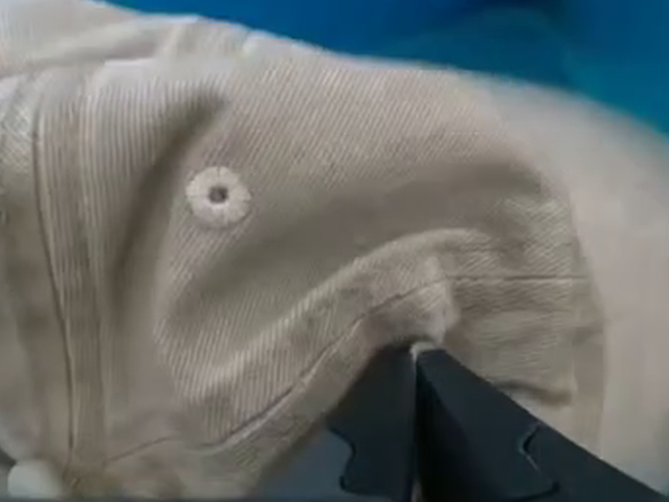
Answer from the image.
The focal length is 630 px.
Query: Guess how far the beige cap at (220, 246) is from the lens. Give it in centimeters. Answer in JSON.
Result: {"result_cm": 9.8}
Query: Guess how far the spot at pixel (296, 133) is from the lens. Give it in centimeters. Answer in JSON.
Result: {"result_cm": 9.8}
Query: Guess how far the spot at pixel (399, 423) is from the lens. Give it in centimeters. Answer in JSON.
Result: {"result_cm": 7.5}
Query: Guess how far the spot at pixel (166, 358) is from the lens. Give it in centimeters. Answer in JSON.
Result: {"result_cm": 9.9}
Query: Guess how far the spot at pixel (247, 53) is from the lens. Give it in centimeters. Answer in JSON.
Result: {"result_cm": 10.5}
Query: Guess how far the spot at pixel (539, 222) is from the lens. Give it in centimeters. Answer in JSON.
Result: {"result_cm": 10.5}
